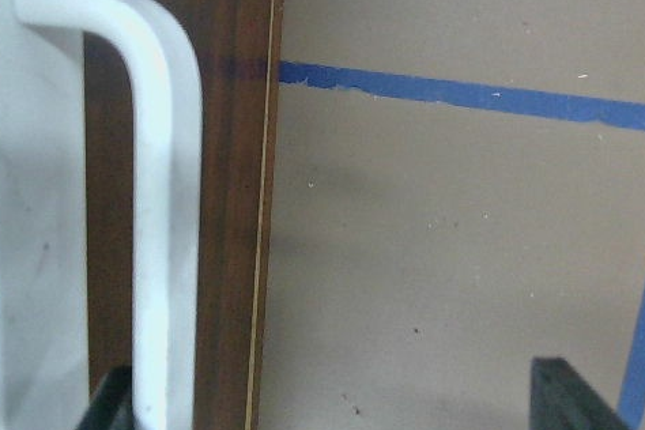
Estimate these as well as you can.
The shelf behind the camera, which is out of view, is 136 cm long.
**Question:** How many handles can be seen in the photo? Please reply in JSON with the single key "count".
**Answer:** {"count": 1}

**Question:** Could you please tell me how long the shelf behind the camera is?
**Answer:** 136 cm

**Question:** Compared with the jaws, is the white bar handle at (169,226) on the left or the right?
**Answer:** left

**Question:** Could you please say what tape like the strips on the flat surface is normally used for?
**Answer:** Masking or marking out areas

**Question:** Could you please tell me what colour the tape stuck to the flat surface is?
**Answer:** The tape is blue.

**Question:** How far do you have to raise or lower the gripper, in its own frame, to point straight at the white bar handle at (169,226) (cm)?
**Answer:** up 4.8

